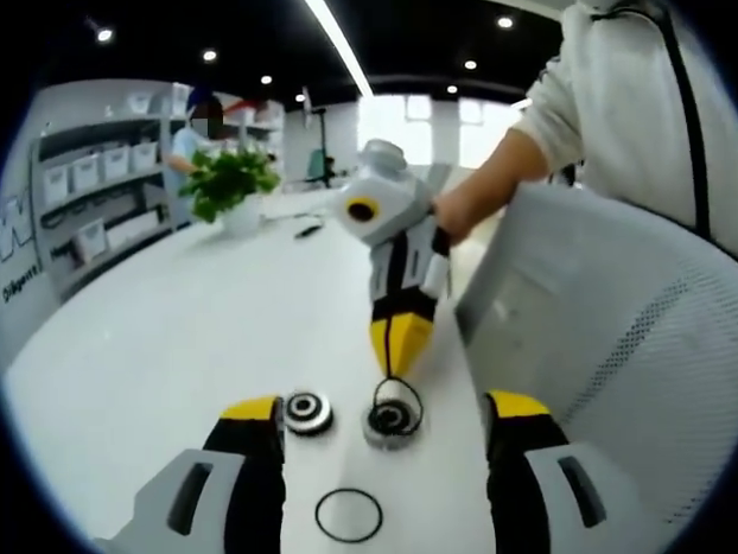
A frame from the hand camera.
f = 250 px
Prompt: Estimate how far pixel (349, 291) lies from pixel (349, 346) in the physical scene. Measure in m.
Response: 0.127 metres

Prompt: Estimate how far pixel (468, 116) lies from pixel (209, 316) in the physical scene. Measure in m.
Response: 5.544 metres

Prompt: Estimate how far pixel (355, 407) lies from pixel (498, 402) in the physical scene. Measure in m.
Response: 0.139 metres

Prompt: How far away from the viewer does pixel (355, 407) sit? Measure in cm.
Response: 19.5 centimetres

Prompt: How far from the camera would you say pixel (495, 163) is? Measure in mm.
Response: 267 millimetres

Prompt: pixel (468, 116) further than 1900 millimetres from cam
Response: yes

